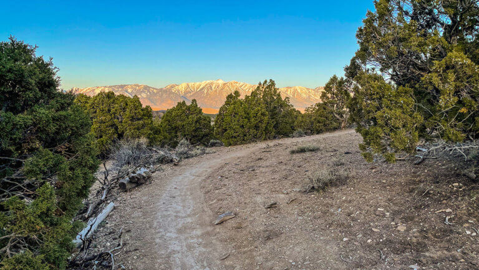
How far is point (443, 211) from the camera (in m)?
4.31
